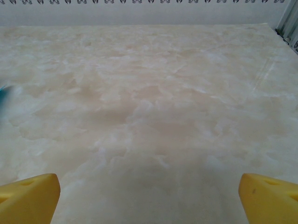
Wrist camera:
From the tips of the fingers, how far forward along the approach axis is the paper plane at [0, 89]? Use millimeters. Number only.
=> 181
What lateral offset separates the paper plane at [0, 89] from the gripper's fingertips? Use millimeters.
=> left: 211
